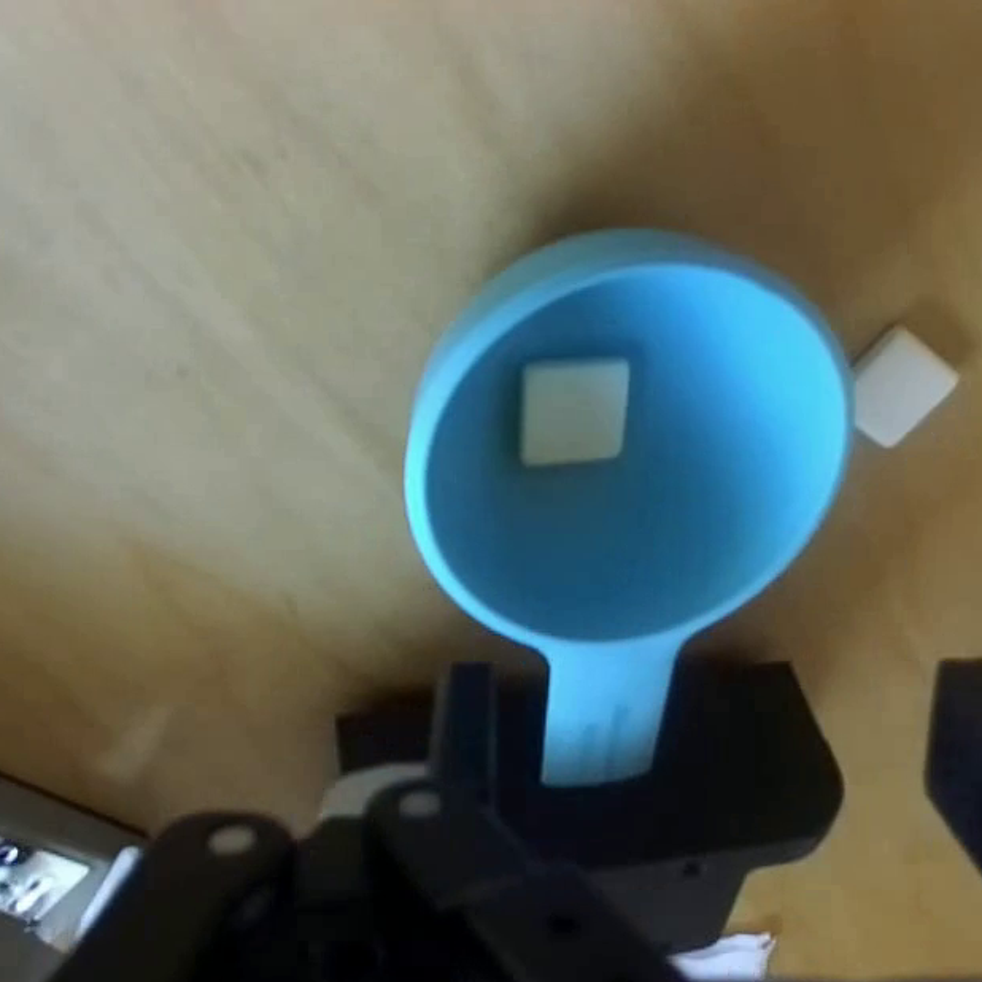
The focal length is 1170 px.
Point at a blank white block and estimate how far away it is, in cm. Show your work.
Position in the image: (574, 391)
Endpoints: (521, 413), (625, 413)
Size in pixels = 625 − 521 = 104 px
True size ≈ 1.8 cm
Depth = focal length × true size / size in pixels = 1170 × 1.8 / 104 = 20.2 cm
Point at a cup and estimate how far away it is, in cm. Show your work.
Position in the image: (596, 558)
Endpoints: (492, 628), (748, 262)
Size in pixels = √((748 − 492)² + (628 − 262)²) = 447 px
True size ≈ 7.1 cm
Depth = focal length × true size / size in pixels = 1170 × 7.1 / 447 = 18.6 cm
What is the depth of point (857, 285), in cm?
20.1
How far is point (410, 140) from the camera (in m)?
0.172
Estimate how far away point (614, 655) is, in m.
0.203
